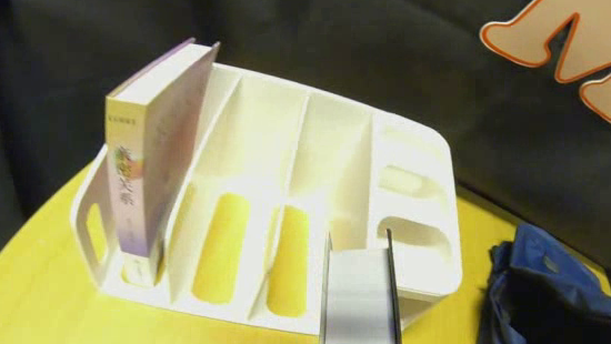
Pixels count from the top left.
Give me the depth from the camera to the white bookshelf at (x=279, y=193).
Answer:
about 48 cm
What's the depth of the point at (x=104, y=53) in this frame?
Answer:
about 51 cm
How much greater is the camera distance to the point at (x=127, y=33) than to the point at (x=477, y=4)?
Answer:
about 12 cm
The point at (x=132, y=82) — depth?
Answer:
about 21 cm
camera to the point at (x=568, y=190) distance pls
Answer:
about 57 cm
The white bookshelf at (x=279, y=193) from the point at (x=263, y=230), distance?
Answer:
about 7 cm
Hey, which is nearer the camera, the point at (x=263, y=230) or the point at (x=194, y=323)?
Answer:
the point at (x=194, y=323)
